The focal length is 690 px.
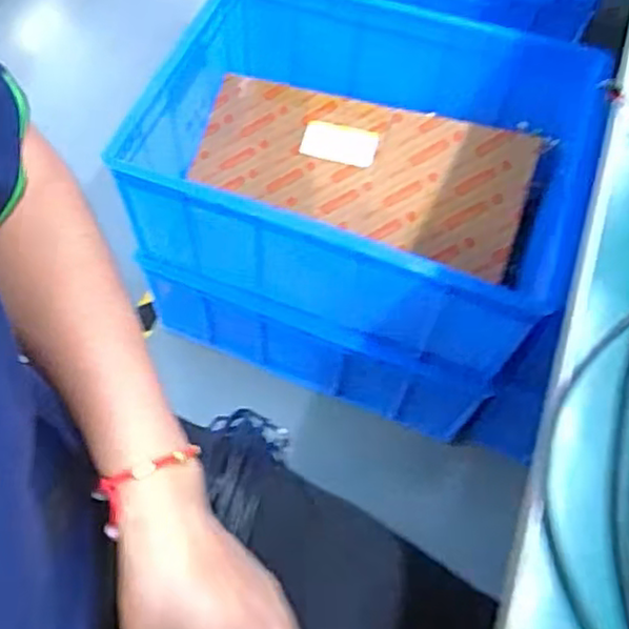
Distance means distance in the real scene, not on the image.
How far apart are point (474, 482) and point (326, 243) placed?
48.3cm

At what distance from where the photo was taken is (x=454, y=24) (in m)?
0.920

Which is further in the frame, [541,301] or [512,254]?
[512,254]

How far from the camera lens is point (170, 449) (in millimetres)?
362

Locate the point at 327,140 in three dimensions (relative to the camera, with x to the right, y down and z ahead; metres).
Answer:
(0.016, -0.252, 0.973)

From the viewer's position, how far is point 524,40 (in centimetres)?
91.0

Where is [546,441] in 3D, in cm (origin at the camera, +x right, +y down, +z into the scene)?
(11.2, 6.0, 37.1)

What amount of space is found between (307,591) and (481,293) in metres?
0.375

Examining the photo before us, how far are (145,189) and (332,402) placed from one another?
0.498 metres

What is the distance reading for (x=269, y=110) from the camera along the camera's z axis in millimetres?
989

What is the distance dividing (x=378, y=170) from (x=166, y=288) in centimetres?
35.0

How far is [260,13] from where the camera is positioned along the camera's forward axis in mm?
975

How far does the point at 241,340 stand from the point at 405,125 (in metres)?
0.411

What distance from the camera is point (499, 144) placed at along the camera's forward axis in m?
0.919

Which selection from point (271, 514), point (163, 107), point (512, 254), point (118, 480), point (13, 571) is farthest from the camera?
point (512, 254)

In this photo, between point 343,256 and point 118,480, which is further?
point 343,256

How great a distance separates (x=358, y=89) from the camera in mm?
1033

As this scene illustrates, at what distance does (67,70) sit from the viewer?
1908 millimetres

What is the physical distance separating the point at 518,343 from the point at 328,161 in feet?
1.175

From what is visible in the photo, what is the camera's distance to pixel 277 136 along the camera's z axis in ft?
3.235

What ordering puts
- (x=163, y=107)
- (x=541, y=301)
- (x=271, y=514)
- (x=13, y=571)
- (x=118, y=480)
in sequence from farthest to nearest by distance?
(x=163, y=107) > (x=541, y=301) > (x=271, y=514) > (x=118, y=480) > (x=13, y=571)

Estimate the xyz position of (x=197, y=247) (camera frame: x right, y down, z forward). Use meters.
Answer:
(-0.164, -0.095, 0.932)

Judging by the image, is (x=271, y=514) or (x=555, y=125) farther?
(x=555, y=125)
